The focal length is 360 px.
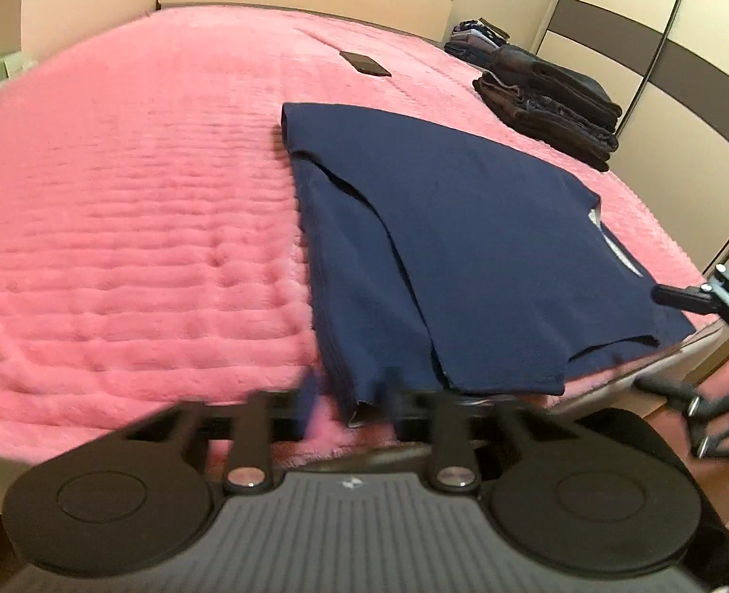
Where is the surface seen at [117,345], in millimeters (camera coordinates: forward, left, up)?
(150, 129, -27)

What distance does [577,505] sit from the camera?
1.89 inches

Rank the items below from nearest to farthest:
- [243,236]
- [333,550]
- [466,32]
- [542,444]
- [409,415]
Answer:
[333,550] < [542,444] < [409,415] < [243,236] < [466,32]

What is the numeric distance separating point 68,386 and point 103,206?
15.4 cm

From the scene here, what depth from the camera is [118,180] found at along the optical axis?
0.234m

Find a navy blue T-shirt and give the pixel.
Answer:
(464, 251)

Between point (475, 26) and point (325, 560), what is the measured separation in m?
2.392

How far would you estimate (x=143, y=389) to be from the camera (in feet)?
0.464

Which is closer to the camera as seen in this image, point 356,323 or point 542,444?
point 542,444

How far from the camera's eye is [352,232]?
23.9 centimetres

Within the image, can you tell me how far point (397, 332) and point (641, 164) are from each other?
2.007 meters

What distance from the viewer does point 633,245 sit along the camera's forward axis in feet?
1.504

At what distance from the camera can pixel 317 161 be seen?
281mm

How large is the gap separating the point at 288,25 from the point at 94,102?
87.8 cm

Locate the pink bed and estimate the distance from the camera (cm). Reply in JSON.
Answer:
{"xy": [143, 198], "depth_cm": 22.8}

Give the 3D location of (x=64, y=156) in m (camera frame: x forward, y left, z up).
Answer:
(0.236, 0.299, 0.139)

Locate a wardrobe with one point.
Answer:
(670, 69)

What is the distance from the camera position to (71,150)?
0.800 feet

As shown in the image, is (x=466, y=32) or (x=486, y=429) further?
(x=466, y=32)

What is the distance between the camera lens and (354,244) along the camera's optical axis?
233 millimetres
